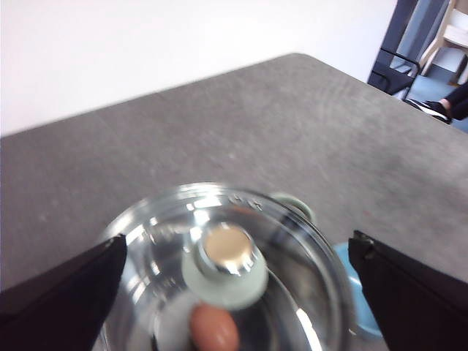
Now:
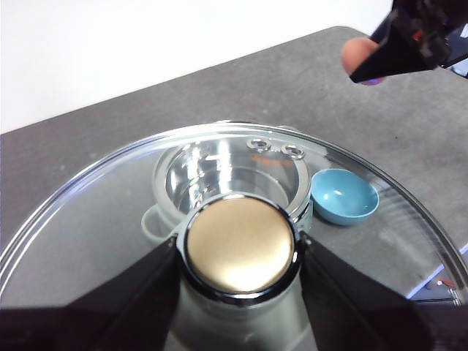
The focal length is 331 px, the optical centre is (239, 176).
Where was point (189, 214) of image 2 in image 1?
moved
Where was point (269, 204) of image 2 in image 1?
moved
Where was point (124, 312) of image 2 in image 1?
on the gripper
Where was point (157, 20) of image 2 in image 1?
[83, 29]
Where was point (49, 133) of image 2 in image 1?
out of view
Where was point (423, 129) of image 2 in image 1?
[416, 181]
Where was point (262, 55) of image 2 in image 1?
[217, 82]
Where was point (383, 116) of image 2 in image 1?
[370, 164]
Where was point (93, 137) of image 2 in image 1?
out of view
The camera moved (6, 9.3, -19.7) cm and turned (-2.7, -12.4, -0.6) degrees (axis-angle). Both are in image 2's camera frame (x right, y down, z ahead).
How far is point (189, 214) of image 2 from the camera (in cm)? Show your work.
Match in image 1: it moved, so can't triangulate
Depth by eye ≈ 11.5 cm
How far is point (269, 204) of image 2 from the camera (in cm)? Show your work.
Match in image 1: it moved, so can't triangulate
Depth by eye ≈ 11.8 cm
